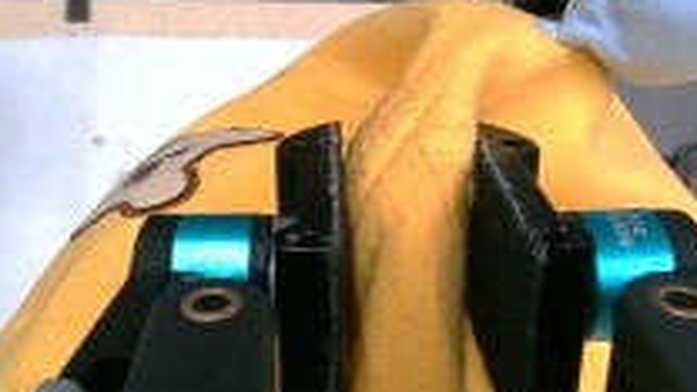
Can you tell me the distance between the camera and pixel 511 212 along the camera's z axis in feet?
0.263

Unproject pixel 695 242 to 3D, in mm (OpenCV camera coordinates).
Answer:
(37, 5, 80)

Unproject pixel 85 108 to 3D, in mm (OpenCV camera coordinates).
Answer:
(-214, -71, 582)

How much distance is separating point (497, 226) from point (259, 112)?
98mm

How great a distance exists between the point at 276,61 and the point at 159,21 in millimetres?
124

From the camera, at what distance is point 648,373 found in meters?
0.064

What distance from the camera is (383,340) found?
0.085 m

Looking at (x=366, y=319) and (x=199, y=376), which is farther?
(x=366, y=319)

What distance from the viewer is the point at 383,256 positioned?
86mm

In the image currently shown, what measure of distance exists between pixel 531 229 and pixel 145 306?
4.0 centimetres

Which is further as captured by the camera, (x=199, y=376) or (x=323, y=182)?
(x=323, y=182)

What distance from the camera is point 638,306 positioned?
0.069 meters

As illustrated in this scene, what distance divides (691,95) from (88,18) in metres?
1.874

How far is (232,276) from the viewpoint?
78 mm

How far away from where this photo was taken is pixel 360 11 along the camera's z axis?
30.63 inches

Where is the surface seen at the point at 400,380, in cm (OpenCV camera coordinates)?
(0.6, 2.1, 8.5)

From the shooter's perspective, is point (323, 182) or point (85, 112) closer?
point (323, 182)

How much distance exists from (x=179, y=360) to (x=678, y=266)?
52 mm

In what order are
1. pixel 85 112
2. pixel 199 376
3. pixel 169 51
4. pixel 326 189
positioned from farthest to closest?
pixel 169 51, pixel 85 112, pixel 326 189, pixel 199 376

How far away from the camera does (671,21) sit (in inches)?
3.48

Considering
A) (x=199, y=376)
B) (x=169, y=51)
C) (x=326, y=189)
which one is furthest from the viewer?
(x=169, y=51)

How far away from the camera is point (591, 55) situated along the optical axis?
9.7 centimetres
